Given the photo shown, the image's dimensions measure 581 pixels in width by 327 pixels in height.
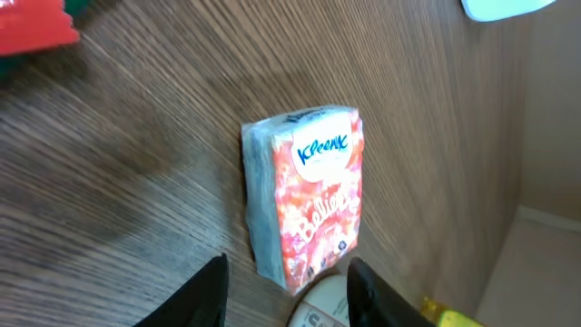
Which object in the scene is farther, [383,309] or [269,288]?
[269,288]

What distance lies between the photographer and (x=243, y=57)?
116 mm

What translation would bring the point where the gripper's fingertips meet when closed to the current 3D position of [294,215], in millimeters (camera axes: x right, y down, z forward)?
(3, -14, 23)

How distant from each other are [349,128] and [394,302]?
0.253ft

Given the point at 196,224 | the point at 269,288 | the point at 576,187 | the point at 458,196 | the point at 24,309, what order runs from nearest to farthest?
the point at 24,309, the point at 196,224, the point at 269,288, the point at 458,196, the point at 576,187

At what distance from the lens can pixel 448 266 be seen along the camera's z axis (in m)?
0.396

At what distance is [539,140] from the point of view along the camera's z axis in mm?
556

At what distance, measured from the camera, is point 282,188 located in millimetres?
111

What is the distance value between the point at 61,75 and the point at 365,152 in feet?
0.522

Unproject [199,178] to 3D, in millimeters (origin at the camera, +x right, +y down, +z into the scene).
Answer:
(-34, 6, 114)

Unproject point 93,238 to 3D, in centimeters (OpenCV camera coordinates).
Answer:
(-6.2, 2.4, 9.3)

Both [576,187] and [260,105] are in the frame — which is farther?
[576,187]

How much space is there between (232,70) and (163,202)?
56 millimetres

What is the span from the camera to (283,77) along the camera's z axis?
0.132 metres

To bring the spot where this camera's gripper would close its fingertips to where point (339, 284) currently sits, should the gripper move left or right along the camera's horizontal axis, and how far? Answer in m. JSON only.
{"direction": "right", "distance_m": 0.031}

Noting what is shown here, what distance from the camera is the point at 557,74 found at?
0.439 metres

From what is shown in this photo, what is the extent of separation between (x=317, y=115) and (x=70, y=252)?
97 millimetres

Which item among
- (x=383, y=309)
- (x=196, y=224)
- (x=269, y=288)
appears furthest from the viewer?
(x=269, y=288)

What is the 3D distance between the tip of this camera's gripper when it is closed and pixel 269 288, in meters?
0.070

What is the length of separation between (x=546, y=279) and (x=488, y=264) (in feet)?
0.594

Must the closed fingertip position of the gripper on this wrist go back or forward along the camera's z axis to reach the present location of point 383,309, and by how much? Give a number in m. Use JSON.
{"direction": "back", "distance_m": 0.033}

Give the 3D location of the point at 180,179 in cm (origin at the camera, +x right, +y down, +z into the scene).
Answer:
(-4.0, 0.6, 10.9)

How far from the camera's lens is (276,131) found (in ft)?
0.359

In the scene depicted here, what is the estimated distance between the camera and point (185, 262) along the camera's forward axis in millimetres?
118

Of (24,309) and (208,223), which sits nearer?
(24,309)

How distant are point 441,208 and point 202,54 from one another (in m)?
0.307

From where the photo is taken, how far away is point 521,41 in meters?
0.395
